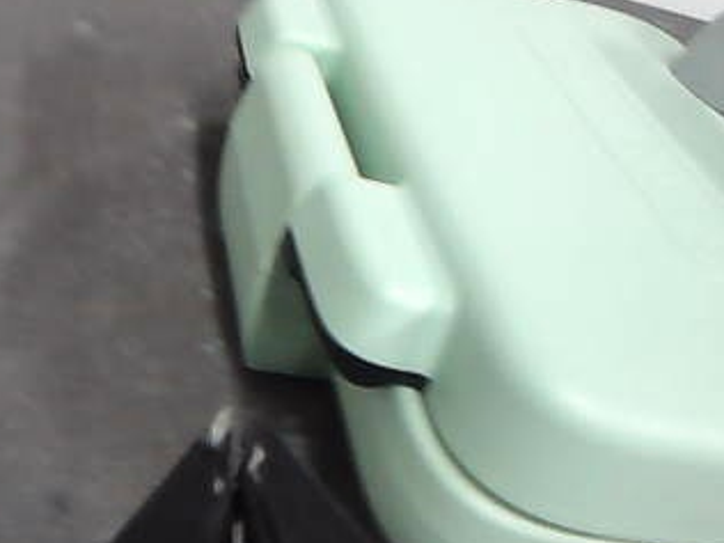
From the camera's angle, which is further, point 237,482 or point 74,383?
point 74,383

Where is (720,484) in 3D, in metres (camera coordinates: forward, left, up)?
(0.230, -0.073, -0.044)

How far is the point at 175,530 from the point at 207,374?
0.710ft

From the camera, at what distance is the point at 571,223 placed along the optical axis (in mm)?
273

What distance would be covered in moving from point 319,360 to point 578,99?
12.1 cm

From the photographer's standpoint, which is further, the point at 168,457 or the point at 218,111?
the point at 218,111

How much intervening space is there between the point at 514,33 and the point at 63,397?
20.5cm

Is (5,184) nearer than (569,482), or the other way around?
(569,482)

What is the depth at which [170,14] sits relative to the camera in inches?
19.47

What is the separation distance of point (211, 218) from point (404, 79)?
0.323 ft

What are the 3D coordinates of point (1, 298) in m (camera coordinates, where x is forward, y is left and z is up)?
(0.298, 0.106, -0.008)

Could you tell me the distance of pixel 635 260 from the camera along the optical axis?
0.887 feet

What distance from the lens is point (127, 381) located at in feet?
0.962

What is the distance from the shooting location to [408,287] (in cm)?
23.8

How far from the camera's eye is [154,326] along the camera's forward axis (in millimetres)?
315

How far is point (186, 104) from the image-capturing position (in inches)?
16.95

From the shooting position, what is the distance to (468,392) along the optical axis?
22.9 cm

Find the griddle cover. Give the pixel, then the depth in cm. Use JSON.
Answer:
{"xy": [633, 255], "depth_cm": 27.1}
